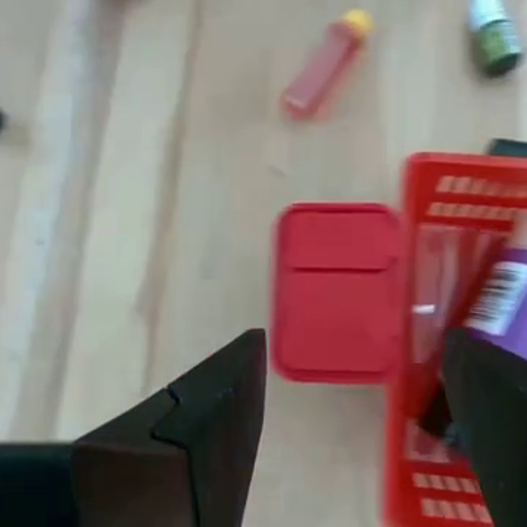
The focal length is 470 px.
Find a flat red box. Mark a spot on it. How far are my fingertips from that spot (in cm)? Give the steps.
Where the fingertips would meet: pixel (351, 347), depth ≈ 10.9 cm
Flat red box: pixel (334, 306), depth ≈ 16.7 cm
Forward = object depth - fingertip depth = 16.7 - 10.9 = 5.8 cm
Right of the fingertips ≈ 0.0 cm
Down from the fingertips ≈ -0.5 cm
Straight-line distance = √(forward² + right² + down²) = √(5.8² + 0.0² + (-0.5)²) = 5.8 cm
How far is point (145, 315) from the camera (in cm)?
25.7
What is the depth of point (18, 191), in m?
0.277
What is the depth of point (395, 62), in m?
0.270
